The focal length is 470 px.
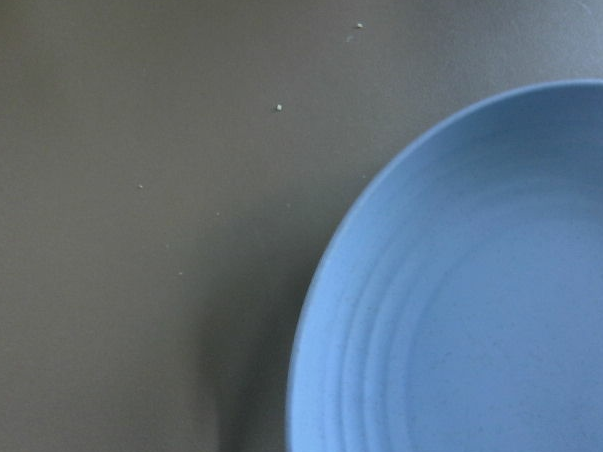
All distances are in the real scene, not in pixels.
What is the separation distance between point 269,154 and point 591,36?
0.15m

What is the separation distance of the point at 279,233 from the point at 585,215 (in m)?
0.12

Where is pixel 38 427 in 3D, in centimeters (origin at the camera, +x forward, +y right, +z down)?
(15.3, -8.8, 6.7)

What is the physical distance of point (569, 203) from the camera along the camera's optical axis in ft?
0.60

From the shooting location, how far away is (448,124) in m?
0.16

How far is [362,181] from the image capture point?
18.1 cm

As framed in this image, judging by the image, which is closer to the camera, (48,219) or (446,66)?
(48,219)

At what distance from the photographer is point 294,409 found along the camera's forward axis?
0.469 feet

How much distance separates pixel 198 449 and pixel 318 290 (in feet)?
0.23

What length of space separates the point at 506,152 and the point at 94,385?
0.553 feet

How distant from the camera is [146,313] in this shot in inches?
6.42

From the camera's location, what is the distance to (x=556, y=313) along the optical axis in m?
0.18

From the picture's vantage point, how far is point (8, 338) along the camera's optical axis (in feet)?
0.51

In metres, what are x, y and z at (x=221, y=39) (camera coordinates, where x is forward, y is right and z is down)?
(0.182, -0.031, -0.073)

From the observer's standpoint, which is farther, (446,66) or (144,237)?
(446,66)

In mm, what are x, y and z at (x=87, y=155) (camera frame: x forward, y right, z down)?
(169, -78, -26)

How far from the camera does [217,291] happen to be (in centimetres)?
16.7

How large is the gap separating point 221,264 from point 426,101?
0.10 metres

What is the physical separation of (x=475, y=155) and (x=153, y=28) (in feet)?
0.43

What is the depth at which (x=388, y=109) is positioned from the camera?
18.7cm
